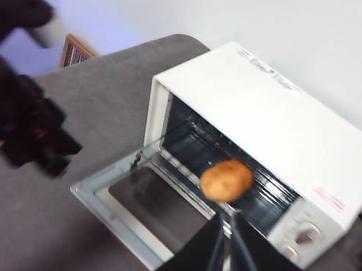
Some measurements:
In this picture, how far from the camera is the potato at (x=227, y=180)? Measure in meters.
0.519
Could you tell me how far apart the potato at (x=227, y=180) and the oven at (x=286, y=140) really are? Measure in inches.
4.2
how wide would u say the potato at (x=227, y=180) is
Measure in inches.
3.3
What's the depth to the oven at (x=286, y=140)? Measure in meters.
0.498
